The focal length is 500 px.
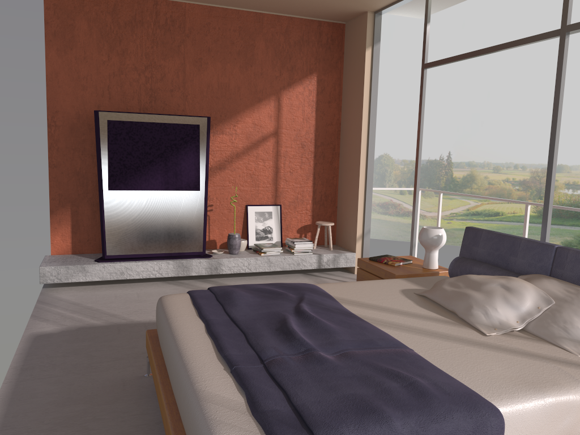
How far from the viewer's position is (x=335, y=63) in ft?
21.2

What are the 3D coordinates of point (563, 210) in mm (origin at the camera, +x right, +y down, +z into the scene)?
(11226, -267, 20590)

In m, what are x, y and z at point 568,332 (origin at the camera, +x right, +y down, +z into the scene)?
(1.40, 0.58, 2.52)

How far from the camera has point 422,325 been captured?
274 centimetres

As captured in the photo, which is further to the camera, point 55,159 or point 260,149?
point 260,149

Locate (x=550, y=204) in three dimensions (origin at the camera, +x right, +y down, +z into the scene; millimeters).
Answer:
(1899, -93, 3665)

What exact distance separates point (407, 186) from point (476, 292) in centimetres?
2014

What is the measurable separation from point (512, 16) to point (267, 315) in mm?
21760

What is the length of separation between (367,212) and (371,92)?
1.44m

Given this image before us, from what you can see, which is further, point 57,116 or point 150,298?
point 57,116

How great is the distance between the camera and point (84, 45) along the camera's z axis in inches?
213

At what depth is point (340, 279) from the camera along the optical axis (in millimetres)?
6003

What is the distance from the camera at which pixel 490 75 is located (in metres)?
20.9

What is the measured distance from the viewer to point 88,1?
212 inches

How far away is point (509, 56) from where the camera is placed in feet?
67.6

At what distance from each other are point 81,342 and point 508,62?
21.2 meters

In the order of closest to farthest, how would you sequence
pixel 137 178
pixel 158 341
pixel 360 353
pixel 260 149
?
1. pixel 360 353
2. pixel 158 341
3. pixel 137 178
4. pixel 260 149

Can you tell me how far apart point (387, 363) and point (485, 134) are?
21.0m

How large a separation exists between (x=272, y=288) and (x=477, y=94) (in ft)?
66.9

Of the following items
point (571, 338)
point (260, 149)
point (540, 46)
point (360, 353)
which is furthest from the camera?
point (540, 46)

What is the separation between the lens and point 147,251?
17.9ft

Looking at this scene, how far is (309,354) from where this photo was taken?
85.9 inches
